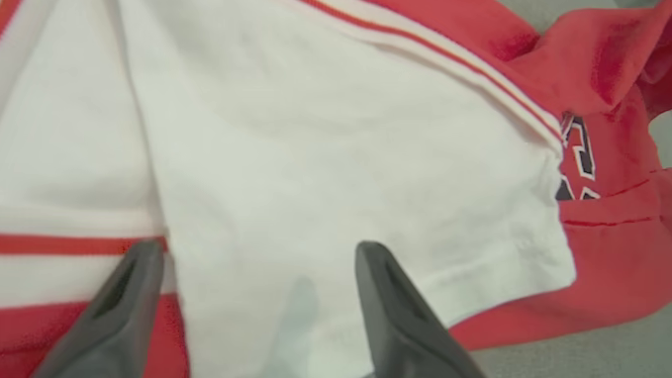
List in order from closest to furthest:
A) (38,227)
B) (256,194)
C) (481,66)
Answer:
(38,227)
(256,194)
(481,66)

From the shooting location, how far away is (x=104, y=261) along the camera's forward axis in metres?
0.089

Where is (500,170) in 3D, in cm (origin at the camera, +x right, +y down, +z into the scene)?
(4.8, -0.5, 15.6)

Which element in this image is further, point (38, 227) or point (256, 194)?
point (256, 194)

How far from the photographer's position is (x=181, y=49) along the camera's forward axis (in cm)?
10.4

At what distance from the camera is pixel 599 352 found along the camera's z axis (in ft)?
0.883

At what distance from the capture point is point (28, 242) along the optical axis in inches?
3.15

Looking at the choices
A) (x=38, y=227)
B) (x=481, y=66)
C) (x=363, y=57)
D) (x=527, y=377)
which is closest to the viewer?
(x=38, y=227)

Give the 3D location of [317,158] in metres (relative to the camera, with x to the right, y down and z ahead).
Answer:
(-0.005, -0.007, 0.121)

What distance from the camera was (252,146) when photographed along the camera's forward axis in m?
0.111

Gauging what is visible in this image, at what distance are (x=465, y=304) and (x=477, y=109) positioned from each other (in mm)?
58

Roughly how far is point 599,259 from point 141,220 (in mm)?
219

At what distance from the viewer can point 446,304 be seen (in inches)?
5.49

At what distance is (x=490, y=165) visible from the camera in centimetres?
15.4

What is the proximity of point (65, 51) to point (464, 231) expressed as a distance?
112mm

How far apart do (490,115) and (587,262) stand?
4.42 inches

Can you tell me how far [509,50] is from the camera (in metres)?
0.231

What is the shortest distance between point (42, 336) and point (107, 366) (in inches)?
0.82

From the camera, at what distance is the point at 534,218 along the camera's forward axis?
0.163 meters

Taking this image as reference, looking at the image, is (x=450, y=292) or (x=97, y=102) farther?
(x=450, y=292)

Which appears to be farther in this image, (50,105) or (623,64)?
(623,64)

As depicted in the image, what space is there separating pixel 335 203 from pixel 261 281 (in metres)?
0.028

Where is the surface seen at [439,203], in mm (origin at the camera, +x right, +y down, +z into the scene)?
(28, 4, 141)
